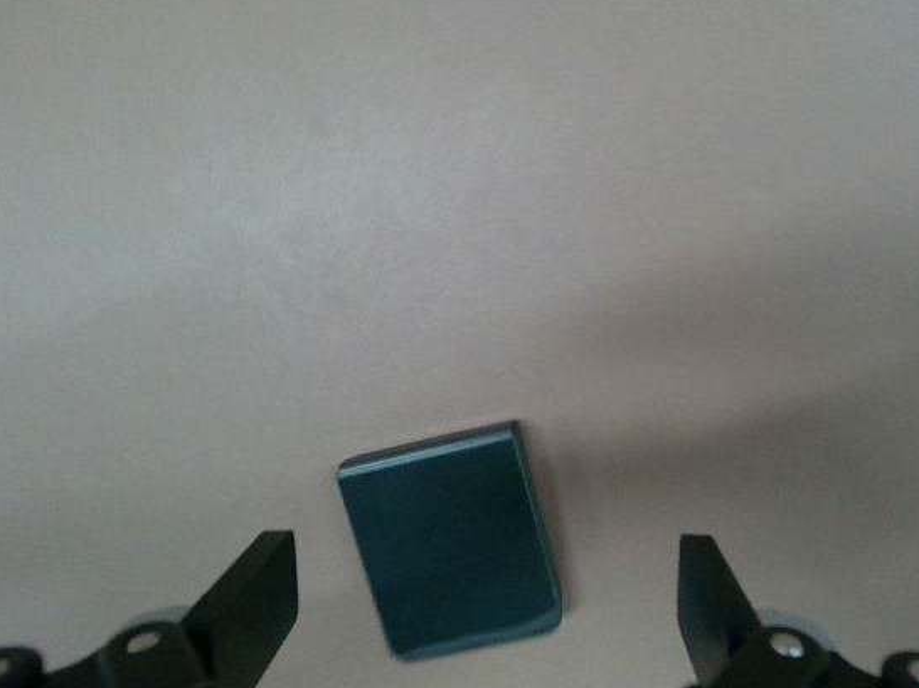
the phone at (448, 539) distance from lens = 9.9 inches
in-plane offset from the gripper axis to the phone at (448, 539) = 0.9 inches left, then 1.5 inches down
